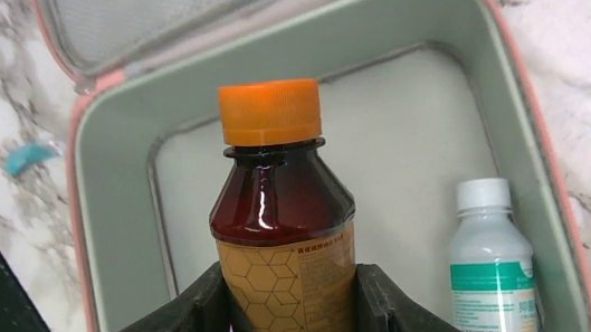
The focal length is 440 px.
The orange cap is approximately 1.5 cm in width.
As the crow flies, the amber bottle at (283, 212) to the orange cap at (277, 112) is 2.5 cm.
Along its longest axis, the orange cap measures 2.6 cm.
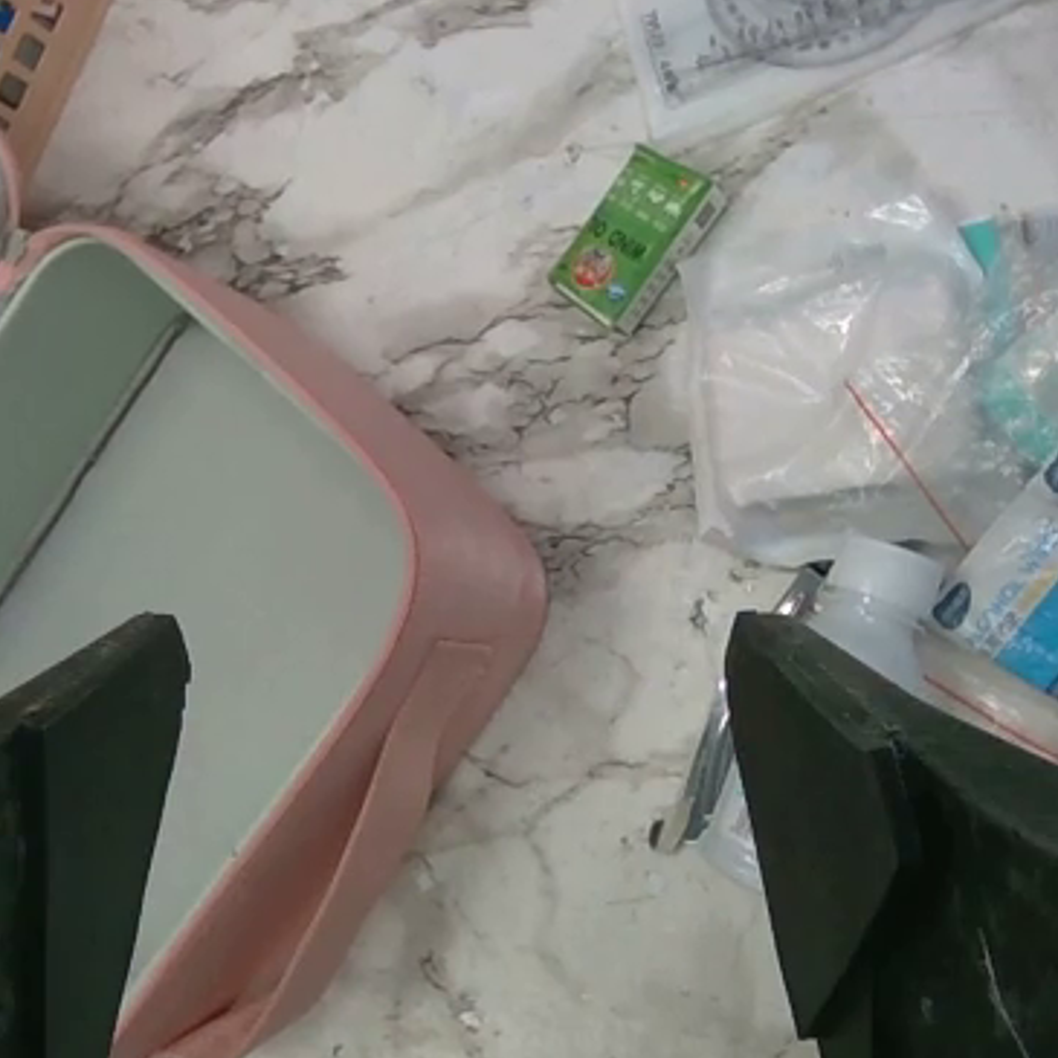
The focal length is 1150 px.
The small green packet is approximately 3.3 cm in width.
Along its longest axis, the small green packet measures 5.7 cm.
